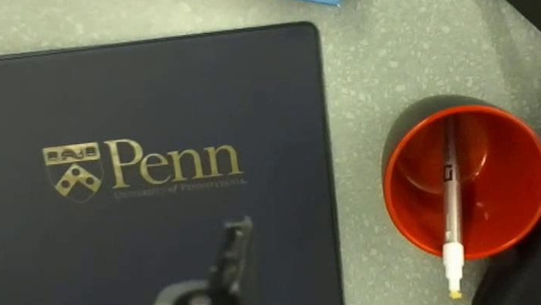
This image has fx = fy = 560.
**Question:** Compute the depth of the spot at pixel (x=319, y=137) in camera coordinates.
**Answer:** Roughly 38.6 centimetres

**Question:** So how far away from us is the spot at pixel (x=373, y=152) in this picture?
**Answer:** Roughly 39.2 centimetres

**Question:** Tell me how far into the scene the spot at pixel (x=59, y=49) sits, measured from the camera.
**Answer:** Roughly 37.8 centimetres

